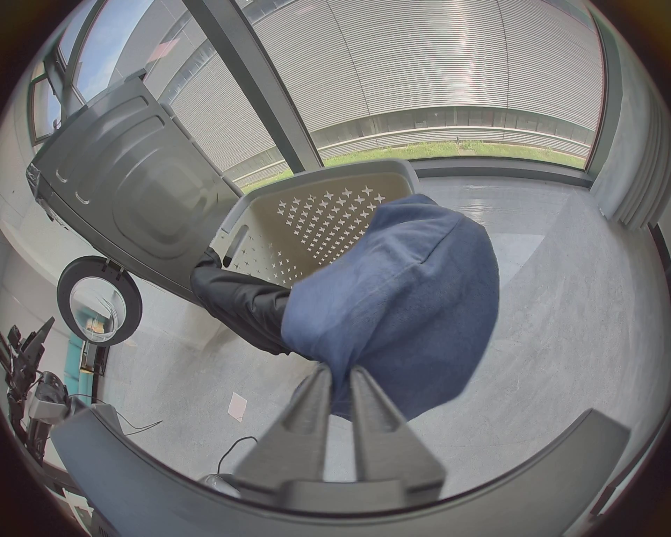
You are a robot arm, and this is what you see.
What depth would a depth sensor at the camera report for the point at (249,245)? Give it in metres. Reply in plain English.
From where the picture was taken, the point at (249,245) is about 0.410 m away.
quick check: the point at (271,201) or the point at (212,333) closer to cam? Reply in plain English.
Between the point at (212,333) and the point at (271,201), the nearer to the camera turns out to be the point at (271,201).
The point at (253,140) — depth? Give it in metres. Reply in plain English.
The depth of the point at (253,140) is 0.743 m.
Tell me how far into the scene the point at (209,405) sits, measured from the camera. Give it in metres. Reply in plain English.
The point at (209,405) is at a depth of 0.515 m.
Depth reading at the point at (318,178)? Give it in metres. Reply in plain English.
Relative to the camera, the point at (318,178) sits at a depth of 0.325 m.
